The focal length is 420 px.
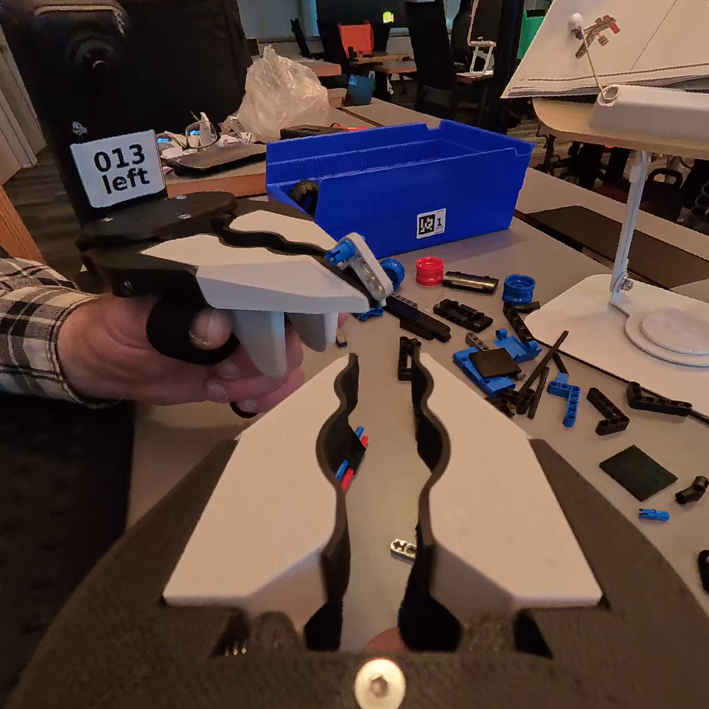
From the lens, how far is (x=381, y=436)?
292 mm

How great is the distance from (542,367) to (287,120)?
0.785 meters

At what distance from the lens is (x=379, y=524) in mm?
235

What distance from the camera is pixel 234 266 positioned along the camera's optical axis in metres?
0.159

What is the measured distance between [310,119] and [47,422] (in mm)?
843

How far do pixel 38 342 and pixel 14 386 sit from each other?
4.8 centimetres

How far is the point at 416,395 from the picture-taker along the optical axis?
129mm

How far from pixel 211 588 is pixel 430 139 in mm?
732

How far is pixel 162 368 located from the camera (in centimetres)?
24.6

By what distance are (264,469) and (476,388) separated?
0.871 ft

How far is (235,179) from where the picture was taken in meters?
0.750

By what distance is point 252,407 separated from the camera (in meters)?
0.245

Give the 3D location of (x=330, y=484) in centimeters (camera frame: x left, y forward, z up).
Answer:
(0.4, 8.1, -2.6)

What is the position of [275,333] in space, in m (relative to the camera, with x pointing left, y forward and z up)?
(0.031, 0.178, 0.008)

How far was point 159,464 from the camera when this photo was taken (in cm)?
28.7

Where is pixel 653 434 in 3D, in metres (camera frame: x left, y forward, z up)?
(-0.207, 0.271, -0.056)

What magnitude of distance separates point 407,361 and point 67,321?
0.767ft

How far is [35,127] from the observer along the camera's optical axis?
4.927m
